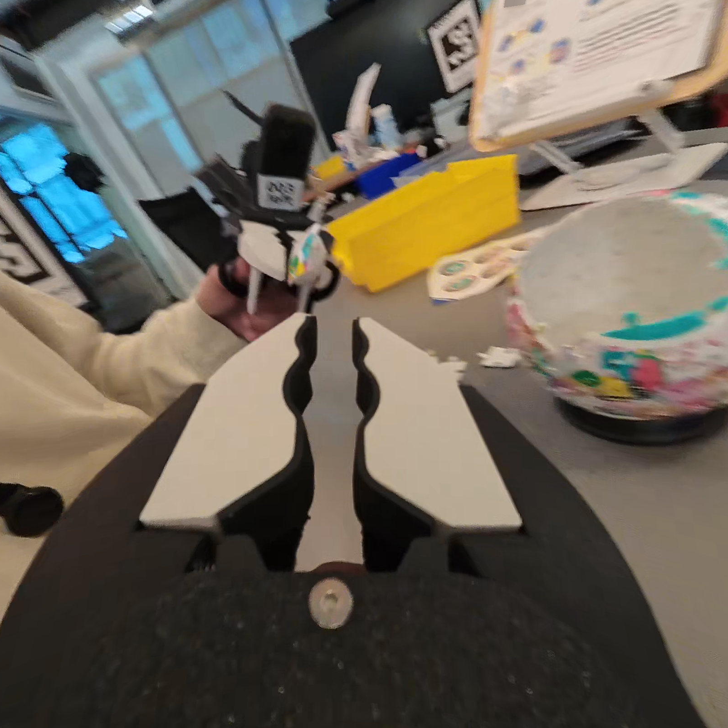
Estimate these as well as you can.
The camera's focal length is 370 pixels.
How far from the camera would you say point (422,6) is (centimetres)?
315.9 cm.

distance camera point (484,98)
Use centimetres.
60.1 cm.

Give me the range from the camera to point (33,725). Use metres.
0.038 m.

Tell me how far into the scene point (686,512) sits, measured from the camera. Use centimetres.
19.6 cm.

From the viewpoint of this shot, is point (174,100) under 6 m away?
Yes.

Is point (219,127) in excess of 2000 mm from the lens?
Yes.

